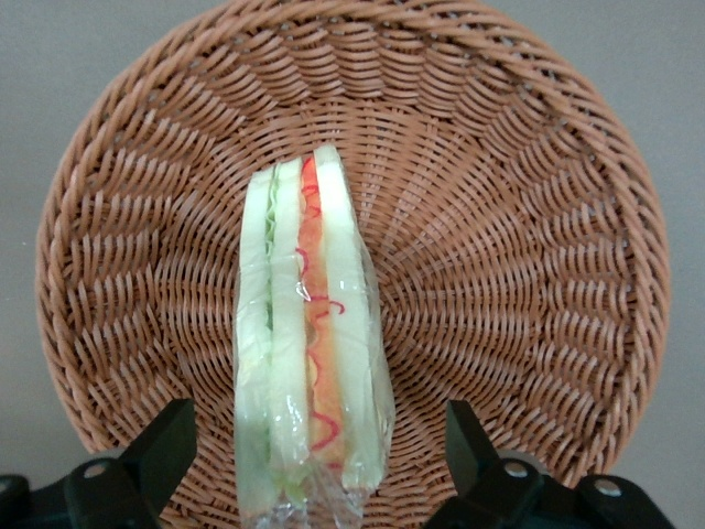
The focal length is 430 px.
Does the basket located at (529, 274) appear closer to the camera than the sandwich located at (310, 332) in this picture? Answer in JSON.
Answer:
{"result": false}
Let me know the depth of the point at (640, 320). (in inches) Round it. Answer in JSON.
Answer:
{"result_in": 7}
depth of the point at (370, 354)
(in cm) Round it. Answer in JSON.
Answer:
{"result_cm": 15}
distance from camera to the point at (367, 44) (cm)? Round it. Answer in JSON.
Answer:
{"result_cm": 19}
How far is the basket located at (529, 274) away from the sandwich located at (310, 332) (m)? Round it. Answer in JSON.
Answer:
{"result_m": 0.14}
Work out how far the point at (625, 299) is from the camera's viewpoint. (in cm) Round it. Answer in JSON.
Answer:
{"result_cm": 19}
